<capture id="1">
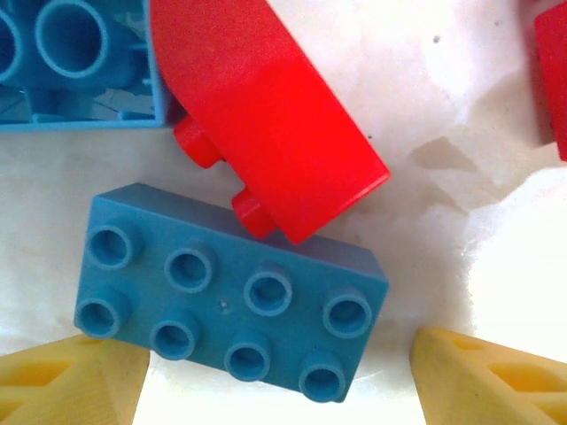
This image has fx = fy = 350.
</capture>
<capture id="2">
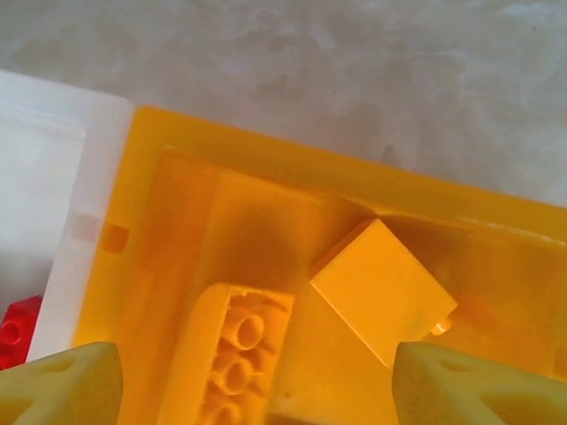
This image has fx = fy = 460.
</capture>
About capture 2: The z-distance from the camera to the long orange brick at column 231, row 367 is 15 centimetres.
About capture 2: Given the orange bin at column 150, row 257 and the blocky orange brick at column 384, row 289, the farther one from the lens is the blocky orange brick.
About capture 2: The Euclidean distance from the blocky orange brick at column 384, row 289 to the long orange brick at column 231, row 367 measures 6 centimetres.
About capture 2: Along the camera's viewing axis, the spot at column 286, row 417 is 19 centimetres out.
